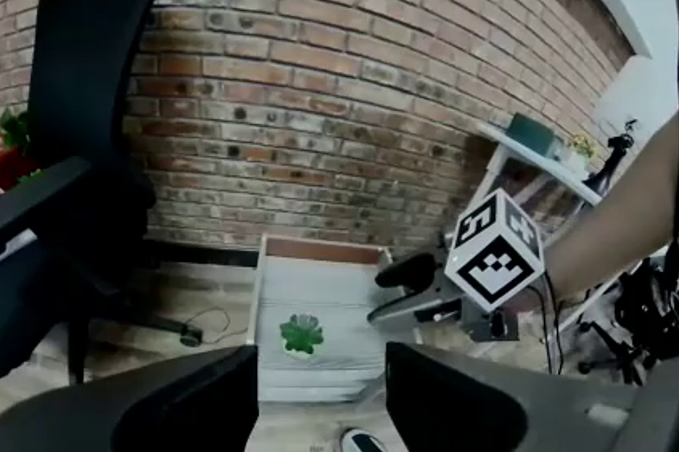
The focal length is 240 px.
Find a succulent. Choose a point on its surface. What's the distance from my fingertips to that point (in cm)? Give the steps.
Where the fingertips would meet: pixel (343, 336), depth ≈ 11.0 cm
Succulent: pixel (303, 335), depth ≈ 38.8 cm
Forward = object depth - fingertip depth = 38.8 - 11.0 = 27.8 cm
Right of the fingertips ≈ -4.6 cm
Down from the fingertips ≈ 13.4 cm
Distance = sqrt(forward^2 + right^2 + down^2) = sqrt(27.8^2 + (-4.6)^2 + 13.4^2) = 31.2 cm
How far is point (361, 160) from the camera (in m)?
0.772
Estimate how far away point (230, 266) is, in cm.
97.1
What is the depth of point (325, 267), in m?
0.621
